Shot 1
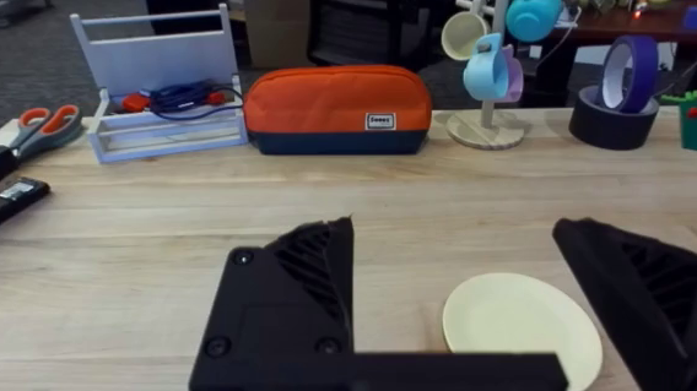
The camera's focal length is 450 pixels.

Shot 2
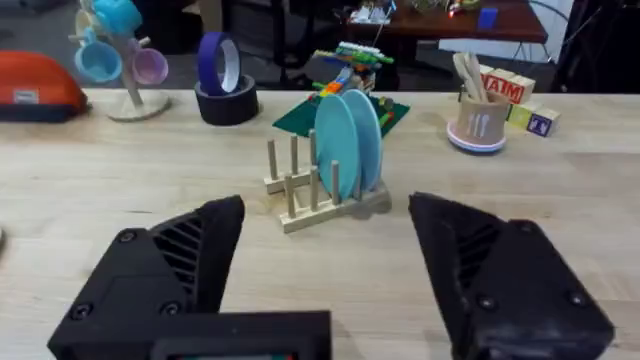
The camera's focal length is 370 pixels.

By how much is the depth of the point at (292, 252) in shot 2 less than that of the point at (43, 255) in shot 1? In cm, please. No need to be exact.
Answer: 6 centimeters
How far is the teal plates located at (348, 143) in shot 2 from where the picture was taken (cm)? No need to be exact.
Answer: 36 centimeters
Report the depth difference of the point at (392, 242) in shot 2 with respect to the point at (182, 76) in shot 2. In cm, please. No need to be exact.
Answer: -232 centimeters
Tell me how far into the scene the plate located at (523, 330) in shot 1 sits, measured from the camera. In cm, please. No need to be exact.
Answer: 34 centimeters
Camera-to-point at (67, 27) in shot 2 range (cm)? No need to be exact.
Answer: 389 centimeters
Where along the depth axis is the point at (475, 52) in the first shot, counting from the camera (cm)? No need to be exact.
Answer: 52 centimeters
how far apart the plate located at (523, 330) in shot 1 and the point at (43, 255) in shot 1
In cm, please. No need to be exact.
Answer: 44 centimeters
